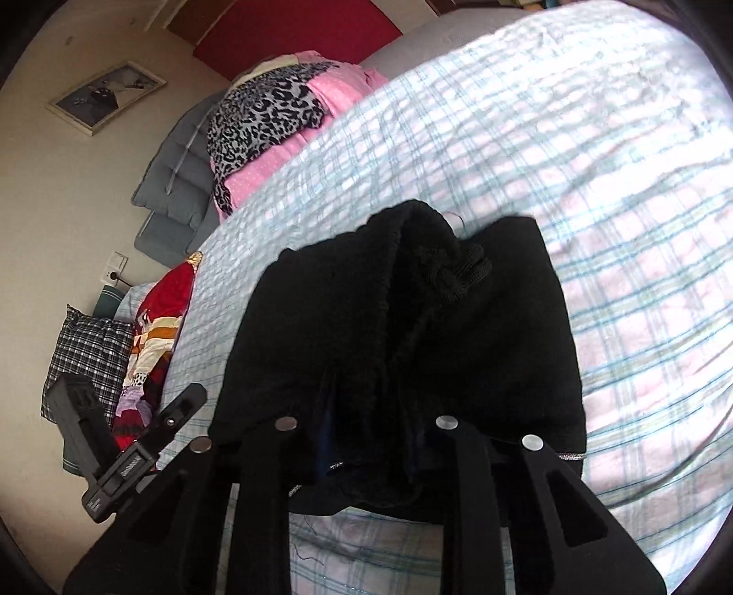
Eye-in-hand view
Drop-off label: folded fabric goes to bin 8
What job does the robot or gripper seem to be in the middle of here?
It seems to be handling or folding a piece of black cloth.

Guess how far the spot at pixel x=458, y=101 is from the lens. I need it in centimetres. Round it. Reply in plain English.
About 30 cm.

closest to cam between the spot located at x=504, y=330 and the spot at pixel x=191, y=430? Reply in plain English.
That's the spot located at x=504, y=330.

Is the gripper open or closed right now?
It looks open.

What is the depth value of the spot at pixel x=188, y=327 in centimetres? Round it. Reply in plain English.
About 58 cm from the camera.

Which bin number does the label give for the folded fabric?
The label says the folded fabric goes to bin 8.

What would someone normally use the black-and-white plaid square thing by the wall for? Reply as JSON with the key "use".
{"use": "resting or supporting the head or back, as a cushion"}

